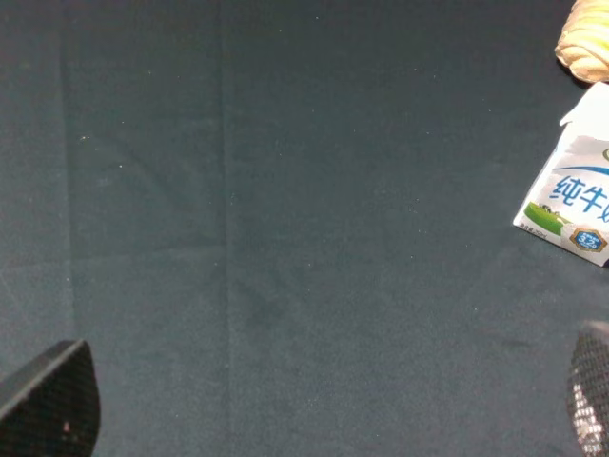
**Depth to the point at [219, 384], please. Roughly is fine.**
~35 centimeters

**Depth to the point at [241, 26], please. Roughly is fine.**
~52 centimeters

**Depth to the point at [43, 176], please. Roughly is fine.**
~43 centimeters

